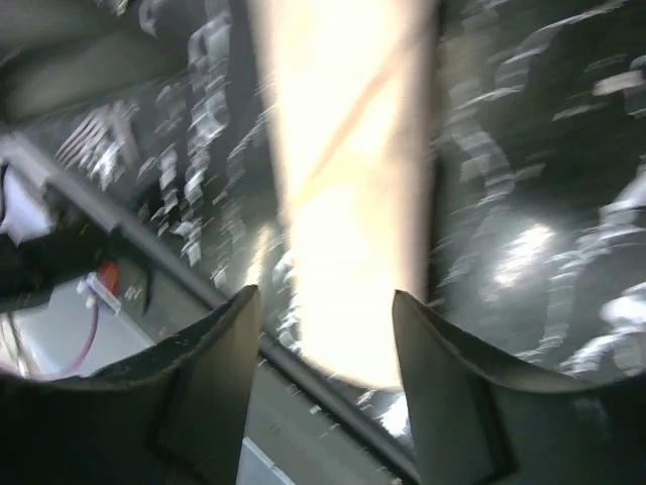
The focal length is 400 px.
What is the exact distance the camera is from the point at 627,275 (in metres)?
0.175

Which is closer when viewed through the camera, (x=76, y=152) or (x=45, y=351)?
(x=76, y=152)

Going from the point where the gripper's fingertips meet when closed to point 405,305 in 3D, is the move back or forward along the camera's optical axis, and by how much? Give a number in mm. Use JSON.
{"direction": "back", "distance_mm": 23}

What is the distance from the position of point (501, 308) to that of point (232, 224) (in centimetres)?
20.4

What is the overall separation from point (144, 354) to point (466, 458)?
69 millimetres

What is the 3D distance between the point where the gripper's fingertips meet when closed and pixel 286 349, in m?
0.200

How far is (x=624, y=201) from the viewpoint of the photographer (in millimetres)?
166

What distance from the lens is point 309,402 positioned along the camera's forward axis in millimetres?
343

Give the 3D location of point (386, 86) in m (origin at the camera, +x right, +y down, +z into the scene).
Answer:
(0.031, -0.083, 0.204)

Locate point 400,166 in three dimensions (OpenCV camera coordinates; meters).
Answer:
(0.040, -0.044, 0.215)

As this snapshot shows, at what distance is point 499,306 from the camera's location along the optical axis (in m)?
0.214

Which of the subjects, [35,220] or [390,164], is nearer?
[390,164]

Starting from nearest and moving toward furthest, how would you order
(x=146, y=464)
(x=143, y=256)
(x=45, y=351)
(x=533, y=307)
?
(x=146, y=464) → (x=533, y=307) → (x=143, y=256) → (x=45, y=351)

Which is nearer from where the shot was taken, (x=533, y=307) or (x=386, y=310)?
(x=533, y=307)

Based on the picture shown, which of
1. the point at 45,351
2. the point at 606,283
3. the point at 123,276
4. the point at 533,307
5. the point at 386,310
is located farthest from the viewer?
the point at 45,351

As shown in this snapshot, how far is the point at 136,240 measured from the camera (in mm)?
411

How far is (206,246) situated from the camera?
0.345 meters

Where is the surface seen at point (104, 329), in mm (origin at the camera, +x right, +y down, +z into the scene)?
(-307, 114, 540)

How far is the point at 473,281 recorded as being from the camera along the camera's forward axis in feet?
0.713

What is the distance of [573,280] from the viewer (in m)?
0.188

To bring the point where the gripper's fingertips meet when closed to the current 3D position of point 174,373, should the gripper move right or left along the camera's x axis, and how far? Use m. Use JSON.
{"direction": "left", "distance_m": 0.027}

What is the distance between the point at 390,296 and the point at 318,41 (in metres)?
0.153

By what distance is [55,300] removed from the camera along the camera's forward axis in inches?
24.26

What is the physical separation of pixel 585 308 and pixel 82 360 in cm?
71.2

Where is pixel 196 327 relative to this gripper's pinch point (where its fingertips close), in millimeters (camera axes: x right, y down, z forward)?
(-32, 2, -46)

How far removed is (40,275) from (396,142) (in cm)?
37.9

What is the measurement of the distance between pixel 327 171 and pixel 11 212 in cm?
58.1
